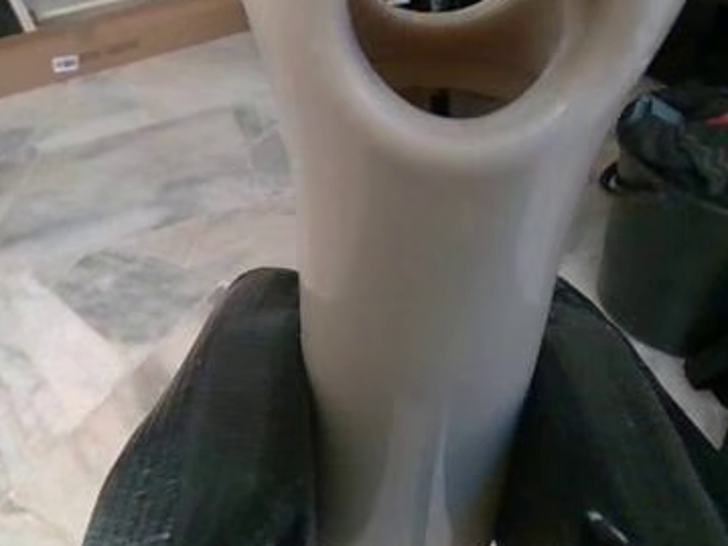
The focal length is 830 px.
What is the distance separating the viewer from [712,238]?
3.277 feet

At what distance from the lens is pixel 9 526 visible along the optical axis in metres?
0.955

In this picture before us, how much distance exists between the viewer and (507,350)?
0.220ft

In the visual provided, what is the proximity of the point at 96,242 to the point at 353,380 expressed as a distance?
1.329 m

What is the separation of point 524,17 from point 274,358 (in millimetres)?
35

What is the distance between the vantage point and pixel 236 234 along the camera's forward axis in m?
1.350

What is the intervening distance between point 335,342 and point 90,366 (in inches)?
44.82

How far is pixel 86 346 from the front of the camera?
116.2 cm

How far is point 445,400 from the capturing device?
6.8cm

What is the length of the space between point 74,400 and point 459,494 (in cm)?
110.0

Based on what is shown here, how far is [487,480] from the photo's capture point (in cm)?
7.8

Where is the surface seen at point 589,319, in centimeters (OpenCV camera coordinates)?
(2.2, 0.4, 7.9)

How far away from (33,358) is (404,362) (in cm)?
118.0

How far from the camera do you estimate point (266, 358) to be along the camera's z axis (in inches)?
2.85

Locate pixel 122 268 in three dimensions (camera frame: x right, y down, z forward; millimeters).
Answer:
(-379, -7, 1281)

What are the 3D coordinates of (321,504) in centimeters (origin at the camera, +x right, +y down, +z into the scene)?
(-0.4, 2.3, 8.1)

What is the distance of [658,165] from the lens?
1068 millimetres

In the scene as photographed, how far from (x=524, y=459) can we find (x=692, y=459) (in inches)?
0.62
